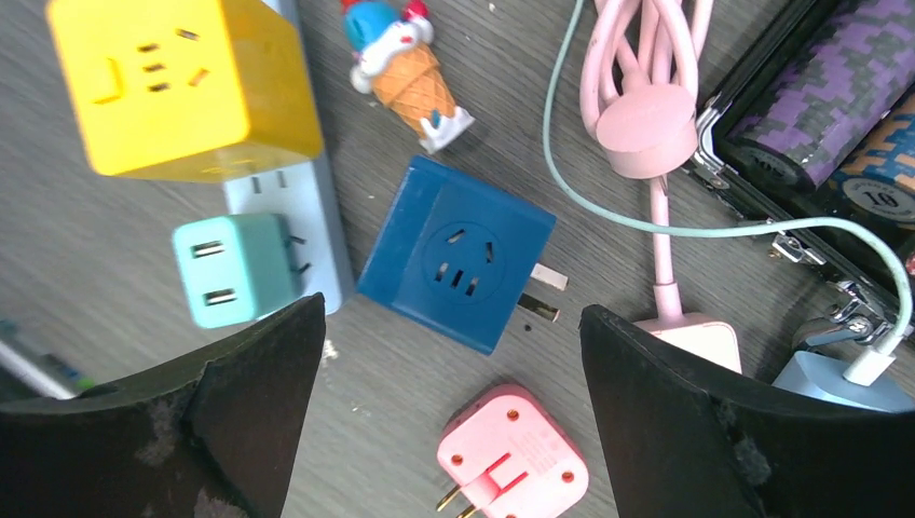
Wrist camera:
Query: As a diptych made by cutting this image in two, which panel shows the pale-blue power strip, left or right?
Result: left
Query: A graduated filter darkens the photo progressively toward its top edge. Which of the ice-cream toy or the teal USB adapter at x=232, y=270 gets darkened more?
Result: the ice-cream toy
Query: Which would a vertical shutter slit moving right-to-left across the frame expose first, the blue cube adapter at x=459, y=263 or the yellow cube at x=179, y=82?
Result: the blue cube adapter
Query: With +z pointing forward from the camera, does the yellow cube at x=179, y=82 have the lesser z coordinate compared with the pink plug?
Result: yes
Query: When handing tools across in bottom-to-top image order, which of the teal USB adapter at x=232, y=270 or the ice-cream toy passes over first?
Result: the teal USB adapter
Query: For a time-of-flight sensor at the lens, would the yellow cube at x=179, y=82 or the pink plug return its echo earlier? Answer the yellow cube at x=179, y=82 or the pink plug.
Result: the yellow cube
